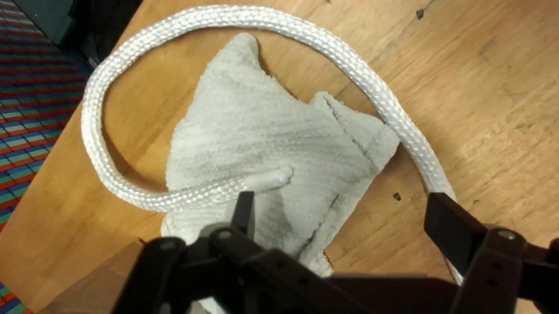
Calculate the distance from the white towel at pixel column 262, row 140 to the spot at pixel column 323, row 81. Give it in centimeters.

6.2 centimeters

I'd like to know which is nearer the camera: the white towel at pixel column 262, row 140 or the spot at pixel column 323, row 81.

the white towel at pixel column 262, row 140

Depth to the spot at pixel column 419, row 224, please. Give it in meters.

0.219 meters

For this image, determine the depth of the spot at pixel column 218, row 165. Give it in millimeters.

193 millimeters

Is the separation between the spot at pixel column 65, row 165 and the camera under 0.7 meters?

yes

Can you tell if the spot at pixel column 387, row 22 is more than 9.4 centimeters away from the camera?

yes

